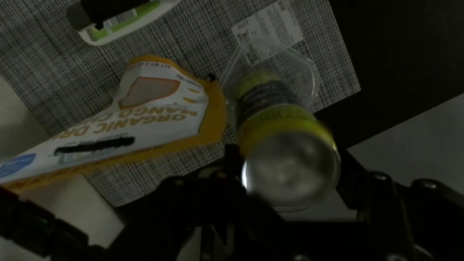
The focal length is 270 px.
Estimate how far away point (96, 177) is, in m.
0.320
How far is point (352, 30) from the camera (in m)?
0.265
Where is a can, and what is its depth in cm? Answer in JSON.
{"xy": [290, 171], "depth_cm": 14.2}
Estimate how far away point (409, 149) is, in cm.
31.0
